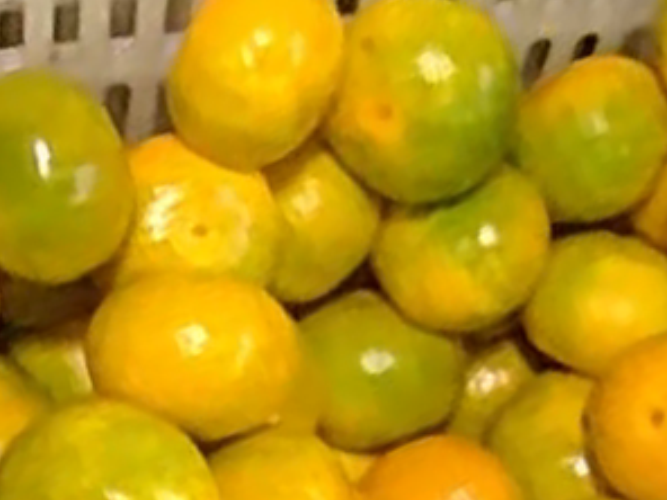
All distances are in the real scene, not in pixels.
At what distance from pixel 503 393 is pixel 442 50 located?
0.154 m

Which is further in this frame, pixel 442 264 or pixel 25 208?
pixel 442 264

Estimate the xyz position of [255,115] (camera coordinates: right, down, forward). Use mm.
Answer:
(-25, -43, 565)

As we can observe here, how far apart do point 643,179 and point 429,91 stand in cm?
10.1

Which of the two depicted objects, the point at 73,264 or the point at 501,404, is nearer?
the point at 73,264

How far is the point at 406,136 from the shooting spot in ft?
1.981

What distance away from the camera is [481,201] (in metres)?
0.630

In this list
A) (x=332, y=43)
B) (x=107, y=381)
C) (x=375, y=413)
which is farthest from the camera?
(x=375, y=413)

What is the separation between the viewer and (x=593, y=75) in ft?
2.152

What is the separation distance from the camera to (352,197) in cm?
63.4

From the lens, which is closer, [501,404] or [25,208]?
[25,208]

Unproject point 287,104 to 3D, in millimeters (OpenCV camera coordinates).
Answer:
(-15, -46, 568)

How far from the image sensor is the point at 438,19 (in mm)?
601

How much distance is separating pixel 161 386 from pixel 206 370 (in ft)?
0.047

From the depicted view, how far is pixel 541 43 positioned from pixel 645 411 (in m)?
0.150

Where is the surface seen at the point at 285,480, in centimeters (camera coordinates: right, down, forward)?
(-1.5, 7.0, 53.8)

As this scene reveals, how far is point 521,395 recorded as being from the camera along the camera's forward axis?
2.201 ft

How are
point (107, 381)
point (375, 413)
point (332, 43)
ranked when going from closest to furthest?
1. point (107, 381)
2. point (332, 43)
3. point (375, 413)

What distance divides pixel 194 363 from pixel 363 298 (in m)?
0.154

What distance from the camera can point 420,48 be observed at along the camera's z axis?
594 mm

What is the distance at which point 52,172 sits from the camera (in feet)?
1.739

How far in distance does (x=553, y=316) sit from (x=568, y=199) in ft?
0.143

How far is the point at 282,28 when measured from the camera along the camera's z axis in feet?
1.876
